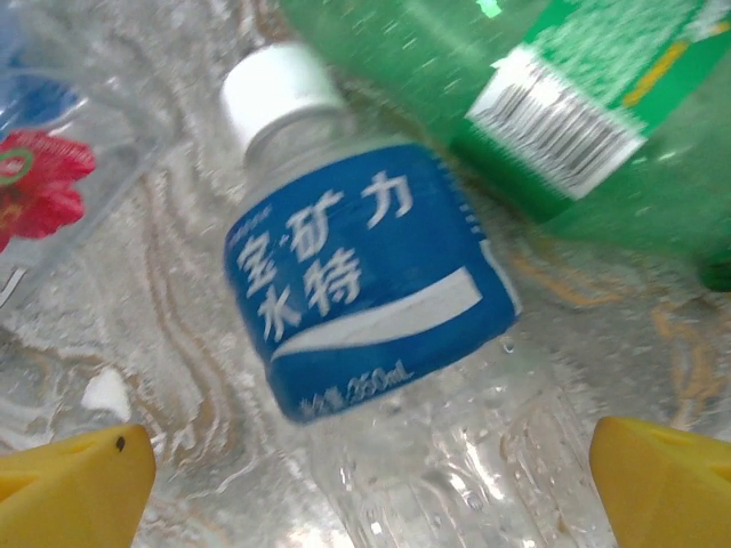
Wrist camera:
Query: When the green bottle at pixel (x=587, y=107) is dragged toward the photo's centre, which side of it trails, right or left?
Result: right
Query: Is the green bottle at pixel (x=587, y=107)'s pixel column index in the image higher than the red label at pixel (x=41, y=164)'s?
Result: yes
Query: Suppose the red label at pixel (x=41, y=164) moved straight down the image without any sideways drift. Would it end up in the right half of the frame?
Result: no
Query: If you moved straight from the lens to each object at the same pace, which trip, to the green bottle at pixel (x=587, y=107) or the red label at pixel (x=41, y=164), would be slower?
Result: the red label
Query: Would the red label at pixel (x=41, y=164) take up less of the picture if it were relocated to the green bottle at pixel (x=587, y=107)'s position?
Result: no
